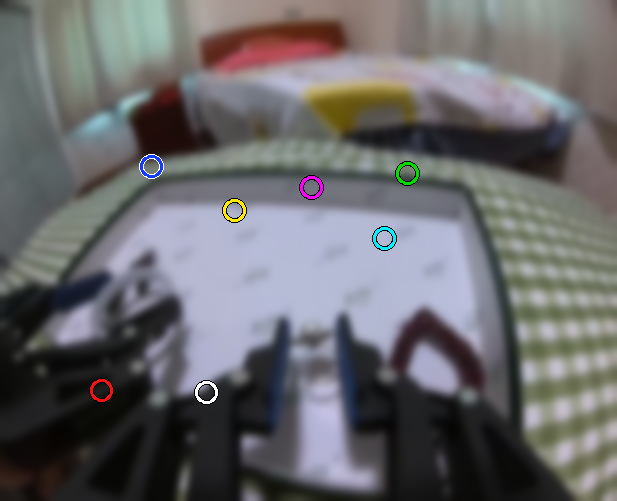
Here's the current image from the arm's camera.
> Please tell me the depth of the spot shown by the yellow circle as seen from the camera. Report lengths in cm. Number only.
25.2
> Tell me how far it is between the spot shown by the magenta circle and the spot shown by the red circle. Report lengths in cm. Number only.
21.1
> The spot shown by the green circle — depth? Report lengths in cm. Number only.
25.2
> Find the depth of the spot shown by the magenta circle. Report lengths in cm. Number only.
23.0
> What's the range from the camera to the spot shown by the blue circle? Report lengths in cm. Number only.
47.1
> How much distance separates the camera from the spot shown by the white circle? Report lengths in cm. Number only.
6.5
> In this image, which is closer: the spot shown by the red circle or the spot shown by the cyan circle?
spot shown by the red circle
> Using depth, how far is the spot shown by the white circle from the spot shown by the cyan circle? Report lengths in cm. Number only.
16.8
